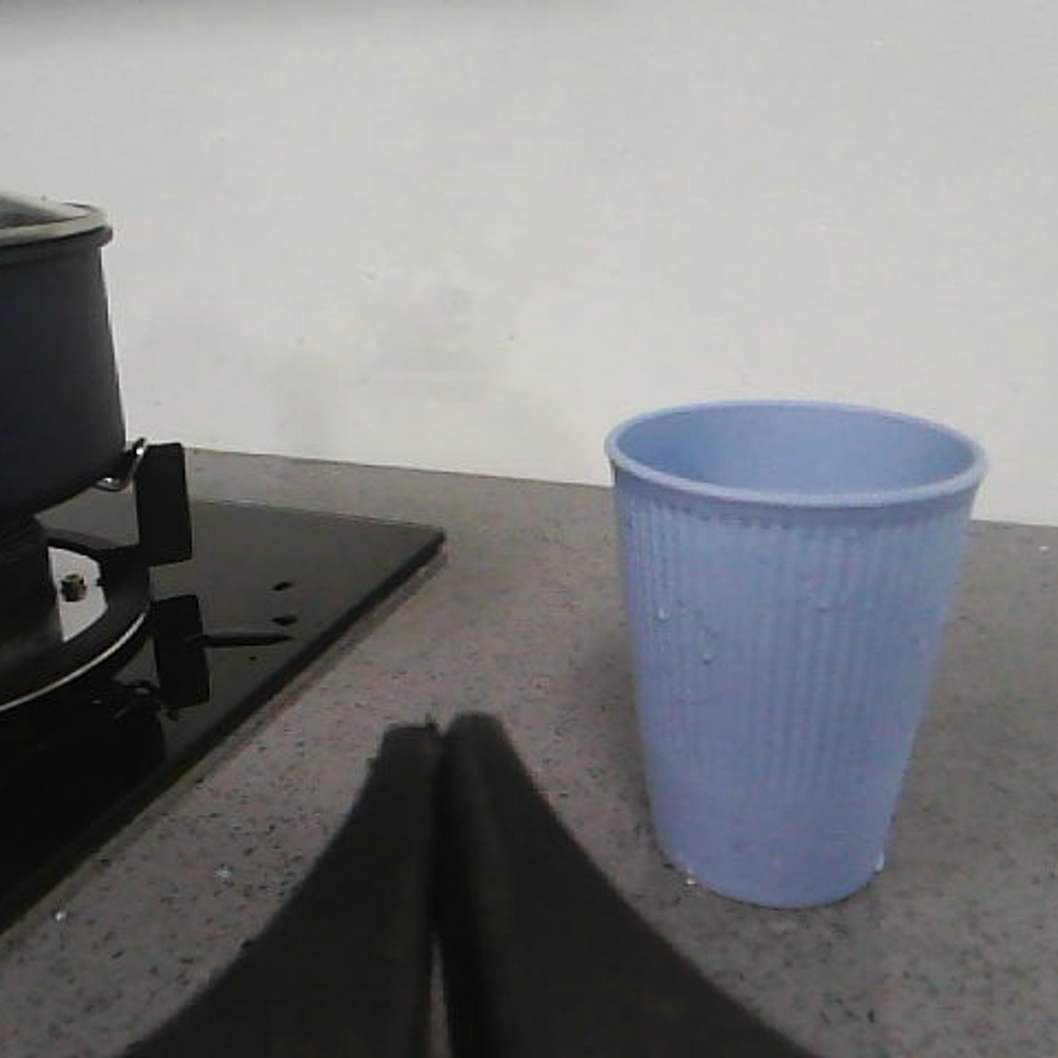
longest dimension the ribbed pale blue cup 12.2 centimetres
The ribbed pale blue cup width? 6.5 centimetres
